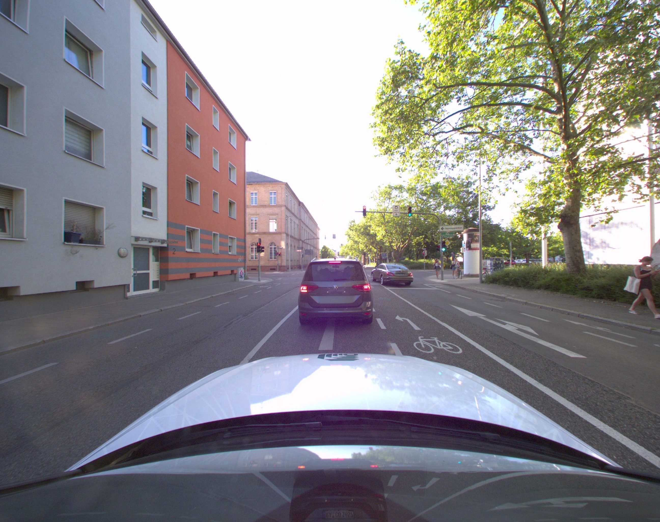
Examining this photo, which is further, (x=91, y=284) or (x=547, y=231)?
(x=547, y=231)

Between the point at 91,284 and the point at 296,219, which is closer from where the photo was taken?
the point at 91,284

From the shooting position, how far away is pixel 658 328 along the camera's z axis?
554 centimetres

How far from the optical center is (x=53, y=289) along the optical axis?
23.5ft

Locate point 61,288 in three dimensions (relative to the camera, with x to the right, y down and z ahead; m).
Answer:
(-8.13, 0.84, 7.35)

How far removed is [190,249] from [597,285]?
1849 centimetres

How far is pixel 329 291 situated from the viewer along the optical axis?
17.7ft

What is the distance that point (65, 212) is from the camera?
24.8 ft

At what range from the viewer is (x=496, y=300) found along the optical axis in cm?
1011

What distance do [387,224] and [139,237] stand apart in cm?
4324

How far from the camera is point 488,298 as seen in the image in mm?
10597

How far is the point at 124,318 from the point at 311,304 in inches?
221

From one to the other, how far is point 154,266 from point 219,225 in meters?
5.89

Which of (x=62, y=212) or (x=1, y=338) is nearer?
(x=1, y=338)

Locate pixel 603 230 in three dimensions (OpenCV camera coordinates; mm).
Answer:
(22701, -2436, 20886)

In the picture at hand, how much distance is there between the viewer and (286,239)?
3862 cm

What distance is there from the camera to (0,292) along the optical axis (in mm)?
6308

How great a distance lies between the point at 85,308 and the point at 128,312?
1.64 metres

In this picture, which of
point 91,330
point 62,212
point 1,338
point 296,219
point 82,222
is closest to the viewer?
point 1,338

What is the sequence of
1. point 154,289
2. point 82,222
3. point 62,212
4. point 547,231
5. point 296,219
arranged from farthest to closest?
1. point 296,219
2. point 547,231
3. point 154,289
4. point 82,222
5. point 62,212

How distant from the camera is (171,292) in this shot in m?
12.2

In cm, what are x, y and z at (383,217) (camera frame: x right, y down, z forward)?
(865, -735, 4391)

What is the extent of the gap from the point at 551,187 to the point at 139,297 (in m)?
17.3
